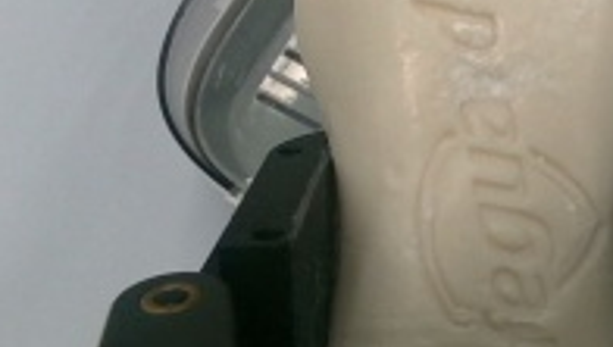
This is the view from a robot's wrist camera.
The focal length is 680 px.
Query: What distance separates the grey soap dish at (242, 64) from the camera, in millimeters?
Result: 210 millimeters
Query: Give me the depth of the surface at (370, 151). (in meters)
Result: 0.092 meters
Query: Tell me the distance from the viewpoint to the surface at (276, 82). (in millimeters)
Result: 215 millimeters
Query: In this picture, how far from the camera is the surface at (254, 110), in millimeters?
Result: 212 millimeters
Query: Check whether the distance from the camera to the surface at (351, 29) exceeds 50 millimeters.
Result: yes
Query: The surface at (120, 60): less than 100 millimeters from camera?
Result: no
